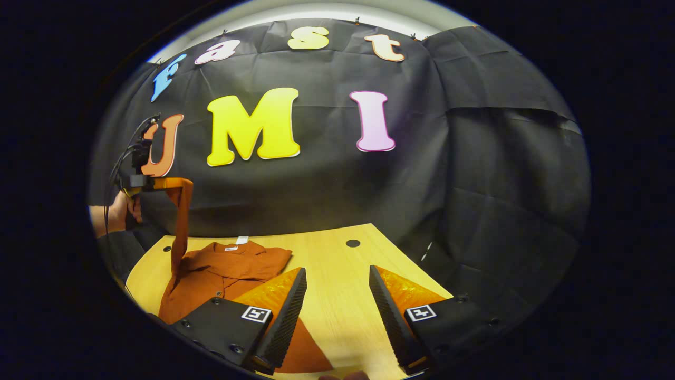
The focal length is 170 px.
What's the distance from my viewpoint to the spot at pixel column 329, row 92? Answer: Around 21.3 in
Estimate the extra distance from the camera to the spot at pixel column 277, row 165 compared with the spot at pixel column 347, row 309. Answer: Around 10.4 in
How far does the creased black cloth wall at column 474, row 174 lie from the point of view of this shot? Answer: Around 21.9 in
